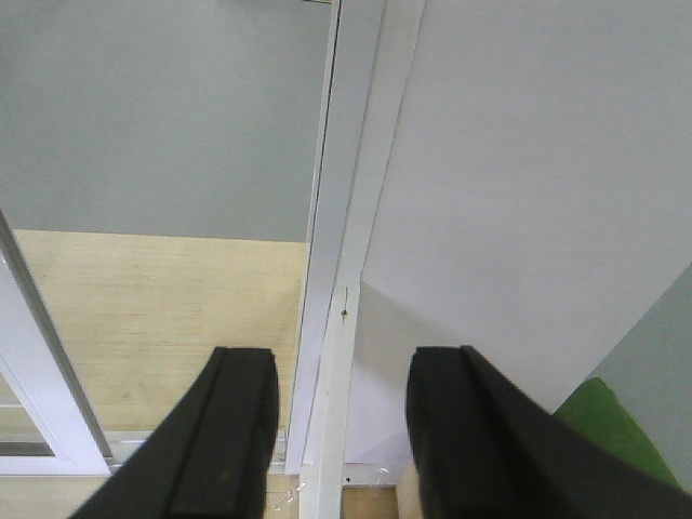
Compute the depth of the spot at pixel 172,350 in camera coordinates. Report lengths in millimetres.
Roughly 1141 millimetres from the viewpoint.
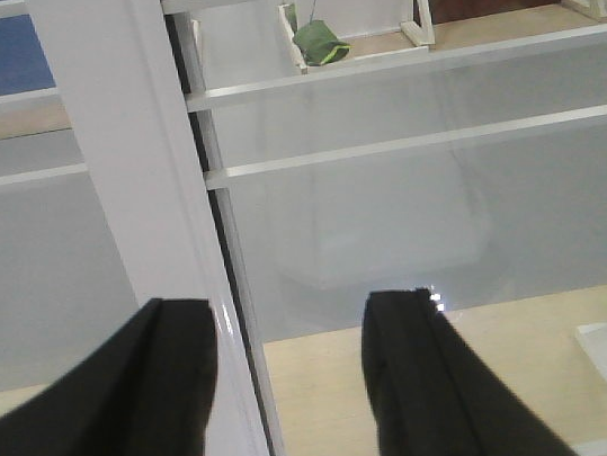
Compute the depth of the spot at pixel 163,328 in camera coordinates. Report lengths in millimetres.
Roughly 102 millimetres from the viewpoint.
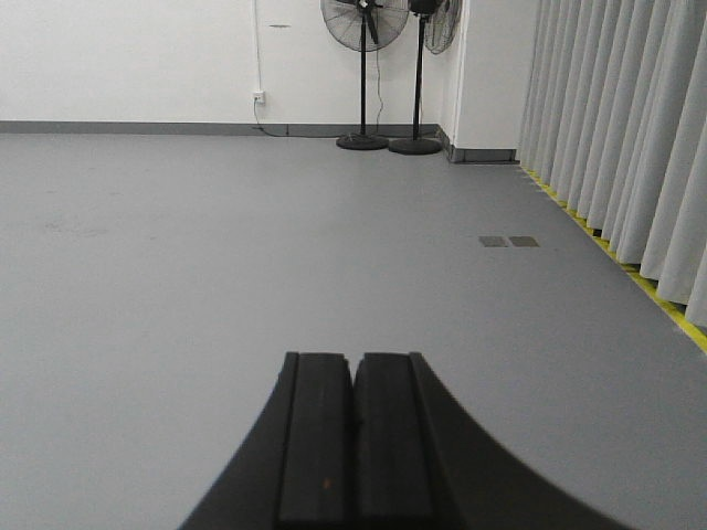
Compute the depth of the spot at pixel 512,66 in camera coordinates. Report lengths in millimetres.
Roughly 3362 millimetres from the viewpoint.
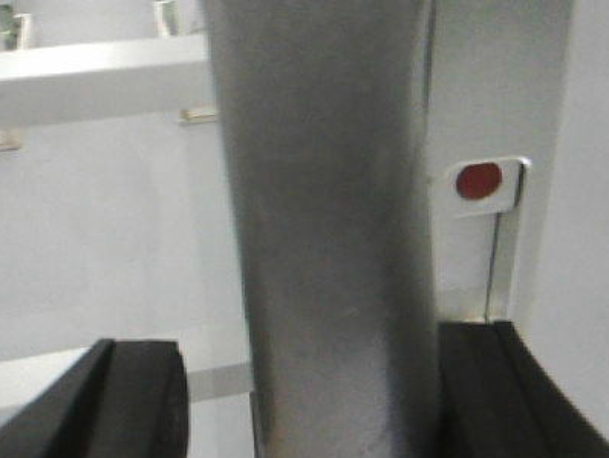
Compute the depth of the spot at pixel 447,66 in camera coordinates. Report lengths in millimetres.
Roughly 253 millimetres from the viewpoint.
